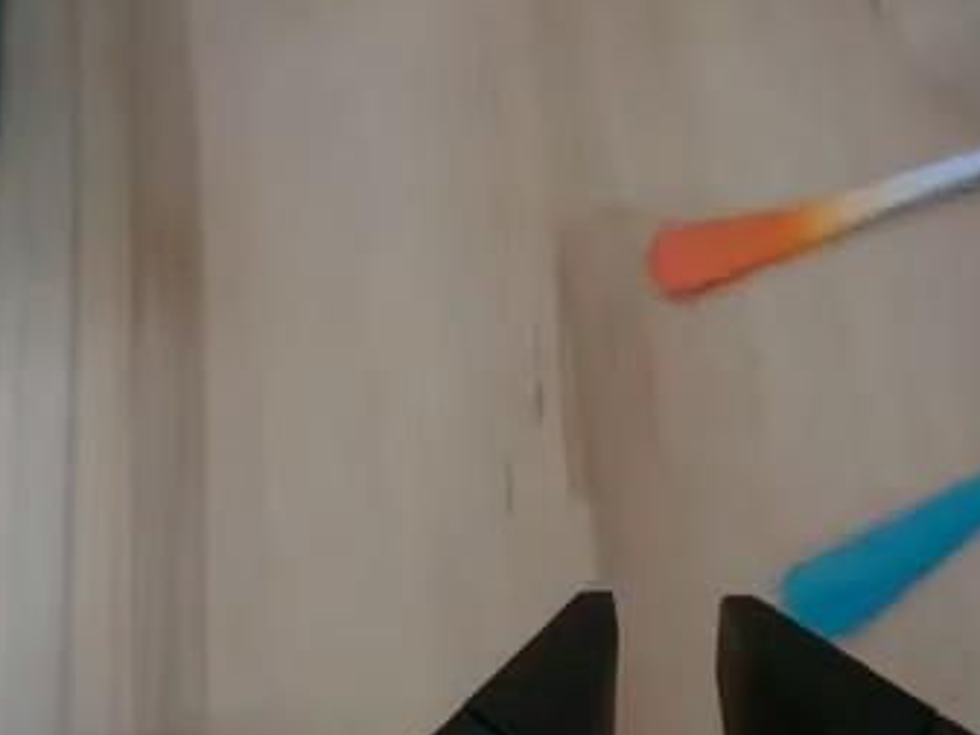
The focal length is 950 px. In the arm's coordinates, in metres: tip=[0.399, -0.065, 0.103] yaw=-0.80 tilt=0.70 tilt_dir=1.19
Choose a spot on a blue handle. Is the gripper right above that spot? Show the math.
Blue handle: pixel (853, 581)
Spot straight below the gripper: (798, 699)
Gap right in the image ~ 0.013 m
Gap up in the image ~ 0.024 m
Image right, in the arm's axes = (cos(yaw), sin(yaw)) = (cos(-0.80), sin(-0.80)) = (0.697, -0.717)
Image up, in the arm's axes = (-sin(yaw), cos(yaw)) = (0.717, 0.697)
Move = gap right * image right + gap up * image up = 0.013 * (0.697, -0.717) + 0.024 * (0.717, 0.697) = (0.026, 0.007) m
Goal = tip + move = (0.399, -0.065) + (0.026, 0.007) = (0.425, -0.058) m
Distance to move = sqrt(0.026**2 + 0.007**2) = 0.027 m
Lined up (within 0.02 m)? 0.027 >= 0.02, so no
